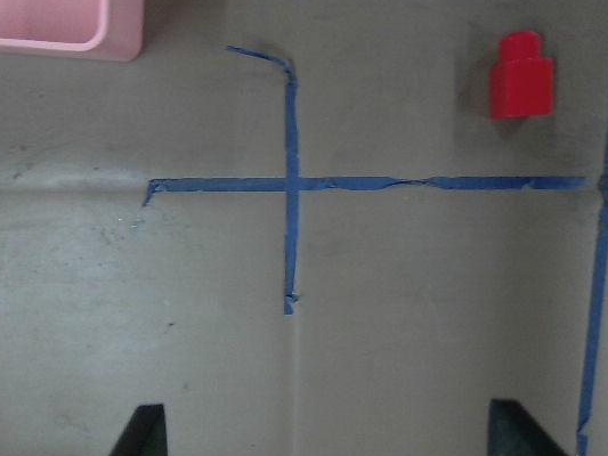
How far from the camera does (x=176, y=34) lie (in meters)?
0.38

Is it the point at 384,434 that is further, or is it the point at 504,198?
the point at 384,434

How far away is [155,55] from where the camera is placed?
382mm

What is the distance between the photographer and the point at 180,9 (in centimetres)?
37.7

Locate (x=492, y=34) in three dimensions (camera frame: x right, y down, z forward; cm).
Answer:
(13.6, -14.0, 38.7)

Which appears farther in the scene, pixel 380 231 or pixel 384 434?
pixel 384 434

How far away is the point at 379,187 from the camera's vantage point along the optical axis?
15.86 inches

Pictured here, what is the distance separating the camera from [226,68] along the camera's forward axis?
0.39 m

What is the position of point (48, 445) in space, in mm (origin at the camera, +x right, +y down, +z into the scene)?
(-209, 178, 428)

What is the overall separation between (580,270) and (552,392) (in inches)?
4.00

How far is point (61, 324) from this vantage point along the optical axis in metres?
0.41

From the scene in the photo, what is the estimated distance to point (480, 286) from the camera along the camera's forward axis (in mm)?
418

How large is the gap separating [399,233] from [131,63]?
23.6 centimetres

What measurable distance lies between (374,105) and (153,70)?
16.4 cm

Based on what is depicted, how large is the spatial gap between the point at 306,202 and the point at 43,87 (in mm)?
211

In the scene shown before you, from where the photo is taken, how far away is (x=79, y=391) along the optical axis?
421mm

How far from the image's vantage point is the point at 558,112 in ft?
1.31

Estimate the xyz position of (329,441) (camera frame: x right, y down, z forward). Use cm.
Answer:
(2.0, 17.4, 43.5)

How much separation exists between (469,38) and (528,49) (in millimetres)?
43

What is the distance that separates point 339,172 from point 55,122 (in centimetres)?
21.5

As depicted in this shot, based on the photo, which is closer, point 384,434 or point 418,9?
point 418,9
